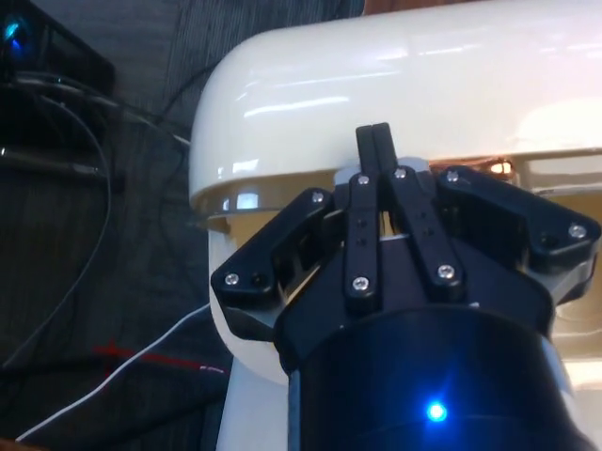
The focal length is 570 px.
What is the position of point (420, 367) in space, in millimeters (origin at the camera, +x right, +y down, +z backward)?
(24, 26, -114)

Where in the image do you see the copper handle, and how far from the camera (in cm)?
(499, 167), 25.7 cm

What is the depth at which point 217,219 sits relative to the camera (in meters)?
0.363

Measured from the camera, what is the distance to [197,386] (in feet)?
4.428

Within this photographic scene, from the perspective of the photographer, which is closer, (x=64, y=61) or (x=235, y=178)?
(x=235, y=178)

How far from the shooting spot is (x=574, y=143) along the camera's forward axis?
25.0 centimetres

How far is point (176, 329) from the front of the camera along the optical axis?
131.7 centimetres

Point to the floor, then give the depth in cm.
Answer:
(85, 236), 147.6 cm

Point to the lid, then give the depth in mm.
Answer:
[377, 75], 279 mm

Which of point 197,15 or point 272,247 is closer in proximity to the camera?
point 272,247

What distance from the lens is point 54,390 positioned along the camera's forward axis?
4.697 ft

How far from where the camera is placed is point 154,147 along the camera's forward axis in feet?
4.777

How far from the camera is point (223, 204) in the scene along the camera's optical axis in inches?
11.95

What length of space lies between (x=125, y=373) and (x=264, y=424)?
0.958 meters

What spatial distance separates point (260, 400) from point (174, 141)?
1.017m

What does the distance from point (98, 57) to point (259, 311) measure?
1412mm

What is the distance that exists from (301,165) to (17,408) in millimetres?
1448

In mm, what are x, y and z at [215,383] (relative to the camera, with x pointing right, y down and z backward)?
(-203, 347, -1338)

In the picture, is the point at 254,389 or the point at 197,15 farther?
the point at 197,15

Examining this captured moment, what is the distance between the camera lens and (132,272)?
1.431 meters
